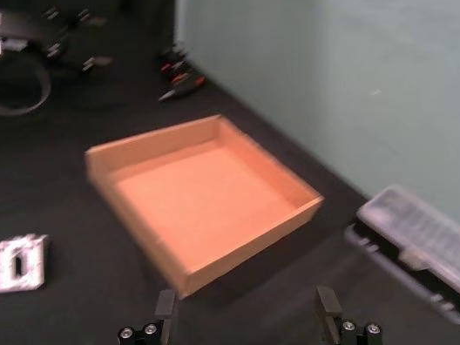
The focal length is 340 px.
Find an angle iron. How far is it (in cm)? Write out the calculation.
Pixel: (22, 262)
Edges: (19, 236), (19, 291)
Size in the image = 291 - 236 = 55 px
Physical size ≈ 4.7 cm
Distance from the camera = focal length × physical size / size in the image = 340 × 4.7 / 55 = 29.1 cm
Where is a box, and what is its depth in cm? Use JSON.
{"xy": [247, 248], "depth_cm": 35.5}
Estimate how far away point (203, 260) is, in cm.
36.3
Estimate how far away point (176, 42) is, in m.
1.201
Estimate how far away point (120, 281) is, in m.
0.323
